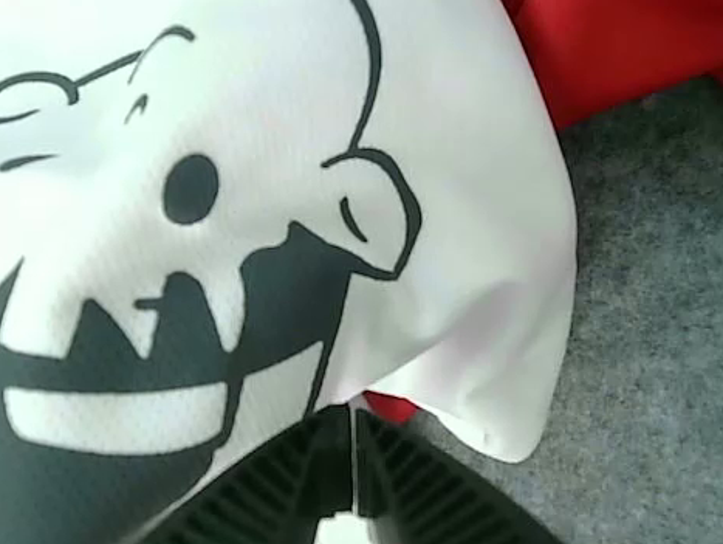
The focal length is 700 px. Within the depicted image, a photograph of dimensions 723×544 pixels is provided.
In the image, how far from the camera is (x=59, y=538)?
97 millimetres

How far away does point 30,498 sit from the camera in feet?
0.320

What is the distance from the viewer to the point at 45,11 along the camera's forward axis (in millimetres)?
157

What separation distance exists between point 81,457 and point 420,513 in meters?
0.049

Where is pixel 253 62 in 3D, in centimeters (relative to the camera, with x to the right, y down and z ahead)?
(-1.7, -3.4, 11.5)

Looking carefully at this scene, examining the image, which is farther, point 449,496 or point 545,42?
point 545,42

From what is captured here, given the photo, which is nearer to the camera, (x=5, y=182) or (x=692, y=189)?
(x=5, y=182)

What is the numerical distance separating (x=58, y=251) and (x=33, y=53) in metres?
0.072

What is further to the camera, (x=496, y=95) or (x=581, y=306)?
(x=581, y=306)

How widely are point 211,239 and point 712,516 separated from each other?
16.4cm

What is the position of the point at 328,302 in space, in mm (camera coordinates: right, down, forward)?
(-6, 5, 123)

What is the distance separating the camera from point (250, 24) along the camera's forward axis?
4.59 inches

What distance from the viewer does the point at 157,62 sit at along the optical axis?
0.117 metres

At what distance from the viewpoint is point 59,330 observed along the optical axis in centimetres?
10.3

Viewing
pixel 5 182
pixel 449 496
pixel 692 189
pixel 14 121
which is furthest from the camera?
pixel 692 189

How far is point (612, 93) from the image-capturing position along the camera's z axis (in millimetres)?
161

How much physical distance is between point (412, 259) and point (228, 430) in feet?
0.150

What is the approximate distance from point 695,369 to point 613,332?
0.079 ft

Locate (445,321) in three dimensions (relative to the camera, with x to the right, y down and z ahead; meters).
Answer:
(0.016, 0.010, 0.134)

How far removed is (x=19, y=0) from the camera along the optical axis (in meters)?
0.158

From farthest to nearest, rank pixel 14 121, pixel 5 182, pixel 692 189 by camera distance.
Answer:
pixel 692 189 → pixel 14 121 → pixel 5 182

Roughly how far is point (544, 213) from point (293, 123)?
0.182ft

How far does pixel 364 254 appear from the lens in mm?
127
